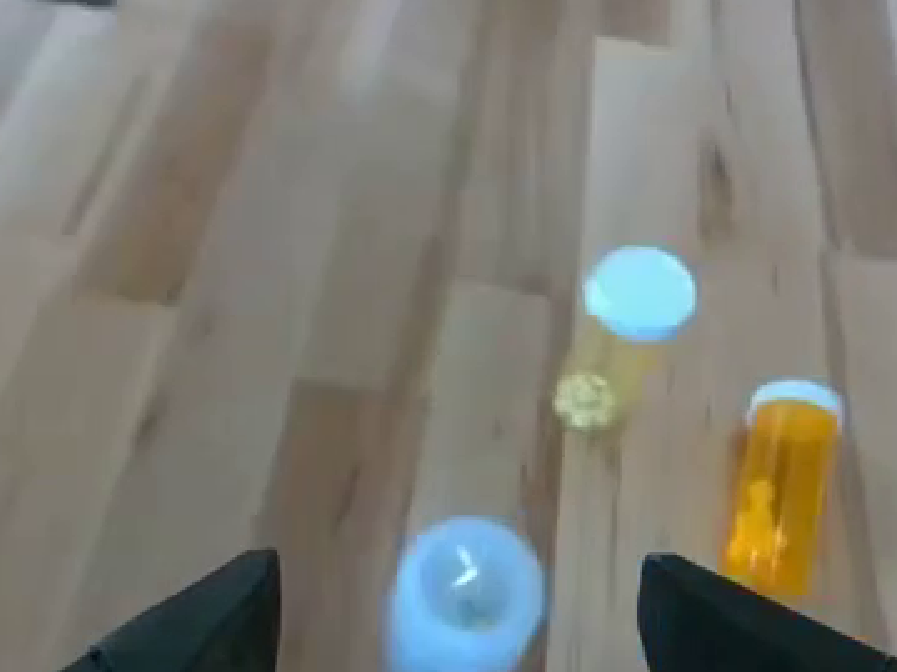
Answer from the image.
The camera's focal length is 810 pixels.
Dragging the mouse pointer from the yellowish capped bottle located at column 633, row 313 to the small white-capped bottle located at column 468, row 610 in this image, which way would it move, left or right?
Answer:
Left
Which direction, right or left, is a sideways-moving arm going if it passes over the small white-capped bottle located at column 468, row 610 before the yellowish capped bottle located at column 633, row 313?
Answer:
Right
